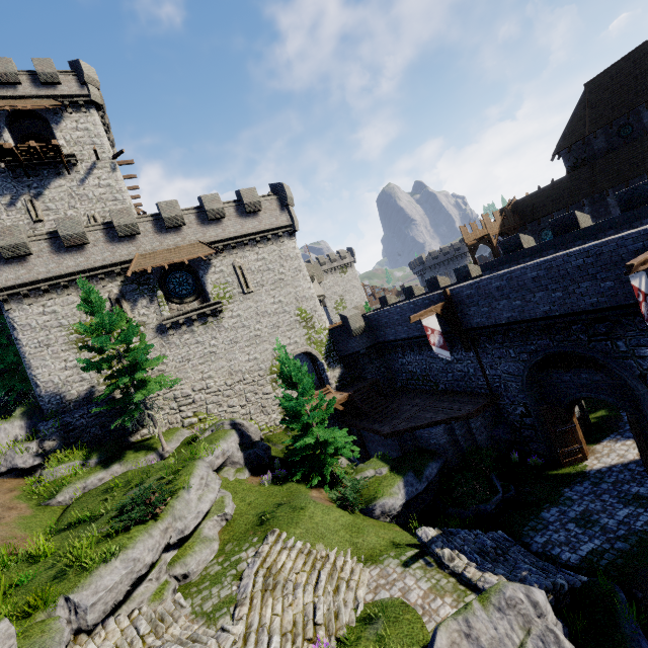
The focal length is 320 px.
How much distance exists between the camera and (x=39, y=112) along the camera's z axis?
2570 cm

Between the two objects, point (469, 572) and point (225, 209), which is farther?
point (225, 209)

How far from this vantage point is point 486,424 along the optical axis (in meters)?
19.5

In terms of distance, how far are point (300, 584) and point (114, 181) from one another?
31361mm

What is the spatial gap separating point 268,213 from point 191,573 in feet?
76.4

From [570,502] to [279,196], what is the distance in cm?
2678

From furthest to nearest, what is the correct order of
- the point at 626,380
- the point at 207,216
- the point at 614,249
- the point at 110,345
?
the point at 207,216, the point at 110,345, the point at 626,380, the point at 614,249

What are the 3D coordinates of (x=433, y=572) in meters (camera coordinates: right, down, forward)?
(3.73, 8.43, 10.99)

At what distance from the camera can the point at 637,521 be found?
12.7 m

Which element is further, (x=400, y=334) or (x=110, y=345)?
(x=400, y=334)

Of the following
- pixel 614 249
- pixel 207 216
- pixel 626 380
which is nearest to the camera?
pixel 614 249

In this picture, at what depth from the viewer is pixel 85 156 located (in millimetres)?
26672

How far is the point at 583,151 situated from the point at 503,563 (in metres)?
41.0

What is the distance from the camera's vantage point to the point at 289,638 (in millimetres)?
9133

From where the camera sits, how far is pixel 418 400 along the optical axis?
23.5 m

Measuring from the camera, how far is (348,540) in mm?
13000

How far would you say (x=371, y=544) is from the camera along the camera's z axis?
42.2 feet

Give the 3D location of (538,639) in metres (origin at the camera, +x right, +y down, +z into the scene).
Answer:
(5.32, 7.84, 8.05)

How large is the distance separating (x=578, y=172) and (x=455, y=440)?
32841mm

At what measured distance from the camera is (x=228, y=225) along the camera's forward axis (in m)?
24.9

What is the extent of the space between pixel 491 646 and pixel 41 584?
1273 cm

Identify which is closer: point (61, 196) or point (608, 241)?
point (608, 241)

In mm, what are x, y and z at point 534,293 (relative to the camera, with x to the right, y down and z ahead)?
(9980, -1467, 15391)
